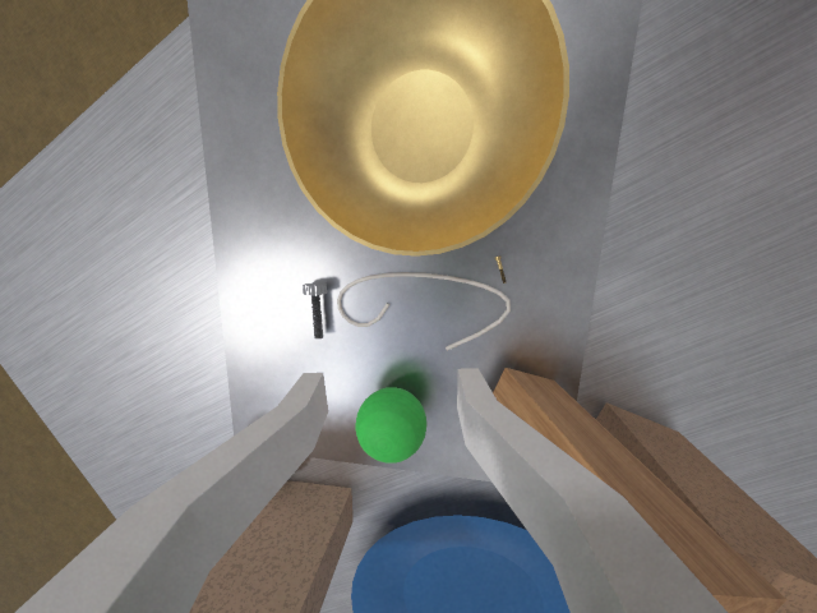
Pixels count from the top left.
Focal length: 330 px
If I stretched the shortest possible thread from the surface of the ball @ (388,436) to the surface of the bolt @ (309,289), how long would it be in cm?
6.2
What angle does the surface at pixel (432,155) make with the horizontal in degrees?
0
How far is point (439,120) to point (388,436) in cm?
22.5
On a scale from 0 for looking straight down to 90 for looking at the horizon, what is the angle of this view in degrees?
16
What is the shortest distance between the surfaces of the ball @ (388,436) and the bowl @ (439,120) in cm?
10.8
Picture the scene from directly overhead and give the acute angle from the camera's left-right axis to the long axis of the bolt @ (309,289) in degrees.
89
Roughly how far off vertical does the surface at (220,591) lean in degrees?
0
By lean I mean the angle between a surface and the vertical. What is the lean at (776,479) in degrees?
90
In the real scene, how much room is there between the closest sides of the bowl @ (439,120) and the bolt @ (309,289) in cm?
5.7
